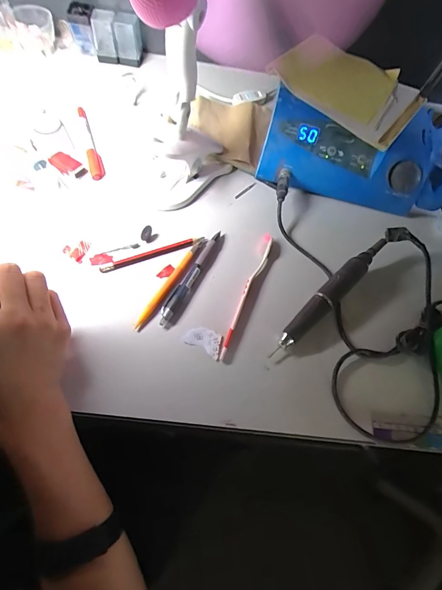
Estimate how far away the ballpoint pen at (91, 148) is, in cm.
47.9
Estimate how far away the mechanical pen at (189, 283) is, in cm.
40.2
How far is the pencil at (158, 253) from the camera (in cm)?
41.2
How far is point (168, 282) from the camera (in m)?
0.396
